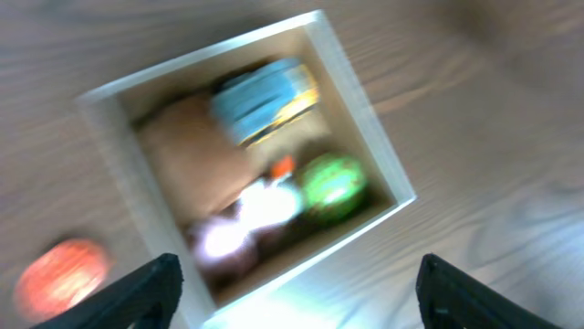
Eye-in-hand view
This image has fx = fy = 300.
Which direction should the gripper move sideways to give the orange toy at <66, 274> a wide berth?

Right

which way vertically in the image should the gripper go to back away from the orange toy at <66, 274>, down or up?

Up

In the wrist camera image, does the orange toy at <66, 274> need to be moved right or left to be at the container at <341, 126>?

Right

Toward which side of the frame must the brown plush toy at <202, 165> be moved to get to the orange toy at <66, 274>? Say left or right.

Left

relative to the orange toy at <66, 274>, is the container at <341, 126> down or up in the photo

Up

